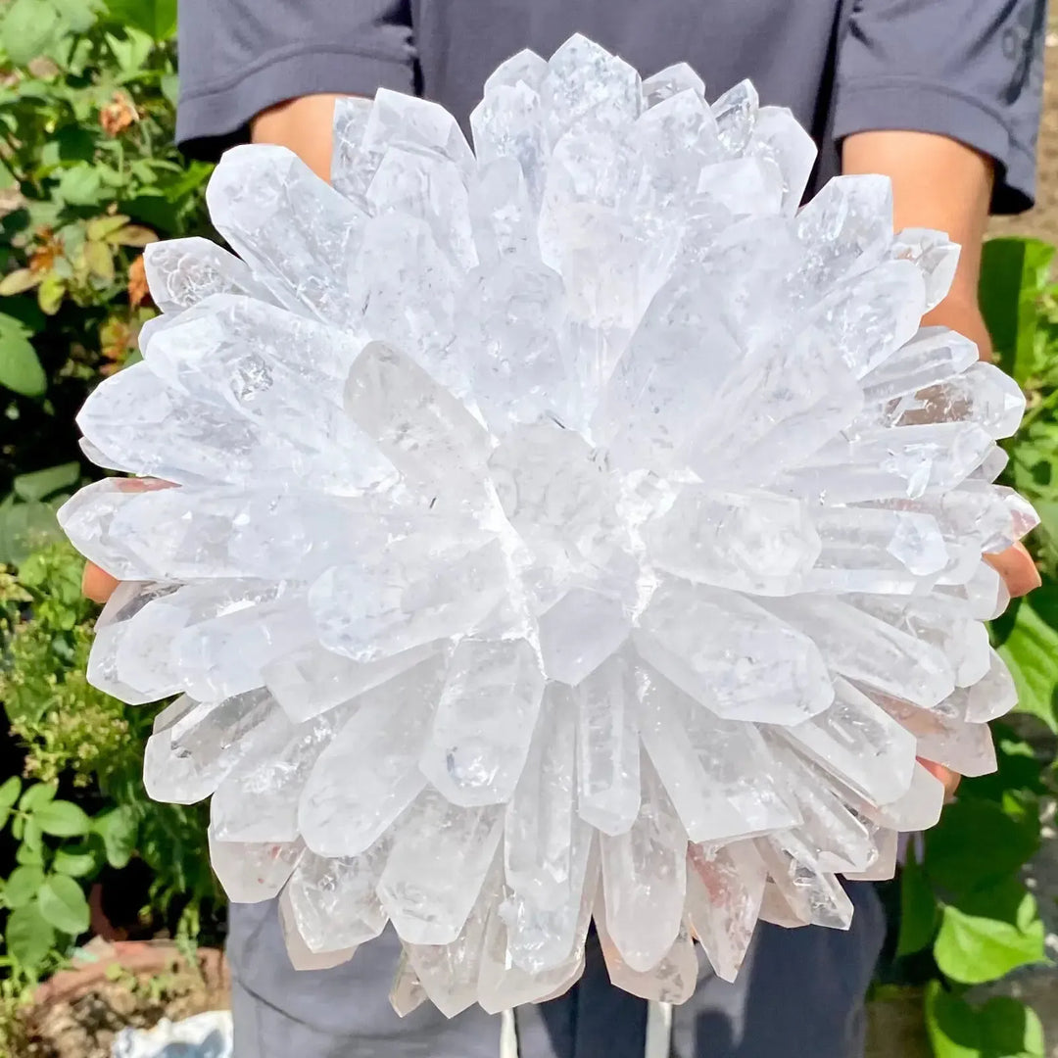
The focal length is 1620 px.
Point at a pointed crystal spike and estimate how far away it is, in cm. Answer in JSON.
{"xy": [647, 880], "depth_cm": 50.2}
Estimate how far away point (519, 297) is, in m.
0.476
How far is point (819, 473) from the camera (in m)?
0.500
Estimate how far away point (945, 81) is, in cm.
71.8
